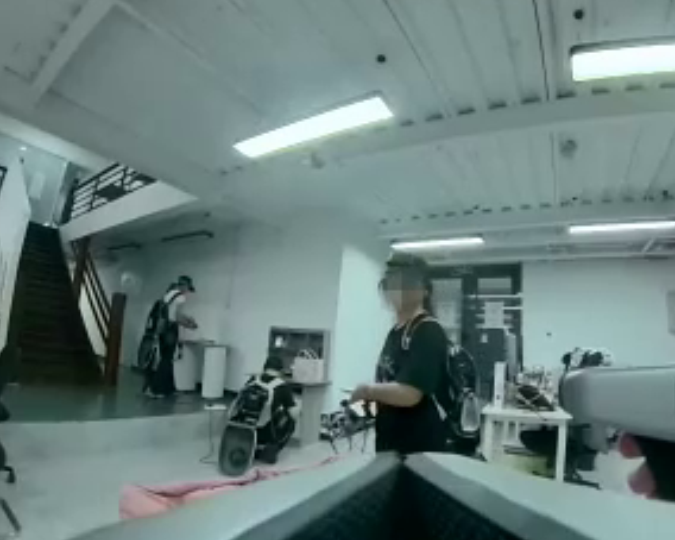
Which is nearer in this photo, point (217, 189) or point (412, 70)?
point (412, 70)

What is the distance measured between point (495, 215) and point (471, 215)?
308 mm

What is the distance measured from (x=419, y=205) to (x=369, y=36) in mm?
2623

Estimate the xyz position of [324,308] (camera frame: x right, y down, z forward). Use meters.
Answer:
(-0.164, 0.458, 4.328)

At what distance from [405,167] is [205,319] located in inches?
139.02

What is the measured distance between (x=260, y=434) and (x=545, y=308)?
423.5 centimetres

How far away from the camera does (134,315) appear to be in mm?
5609

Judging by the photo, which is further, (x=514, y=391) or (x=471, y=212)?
(x=471, y=212)

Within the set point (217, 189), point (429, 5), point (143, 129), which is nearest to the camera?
point (429, 5)

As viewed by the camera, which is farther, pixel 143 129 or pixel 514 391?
pixel 143 129

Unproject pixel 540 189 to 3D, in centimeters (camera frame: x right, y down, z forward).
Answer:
(215.1, -89.4, 341.2)

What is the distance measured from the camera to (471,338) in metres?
5.126

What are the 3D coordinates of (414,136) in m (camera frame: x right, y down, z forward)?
(0.582, -1.049, 2.670)

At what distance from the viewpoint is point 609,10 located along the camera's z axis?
1.312 meters

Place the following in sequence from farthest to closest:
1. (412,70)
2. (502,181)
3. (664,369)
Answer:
1. (502,181)
2. (412,70)
3. (664,369)

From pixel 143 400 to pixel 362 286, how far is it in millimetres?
3052

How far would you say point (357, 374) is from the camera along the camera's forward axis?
4459mm

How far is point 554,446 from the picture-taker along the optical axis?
2.231m

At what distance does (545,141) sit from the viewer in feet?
8.489

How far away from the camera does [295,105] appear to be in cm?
263.4

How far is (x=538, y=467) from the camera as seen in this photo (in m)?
2.536

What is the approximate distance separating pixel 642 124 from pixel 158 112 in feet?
12.752

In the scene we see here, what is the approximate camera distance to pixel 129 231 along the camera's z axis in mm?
5613
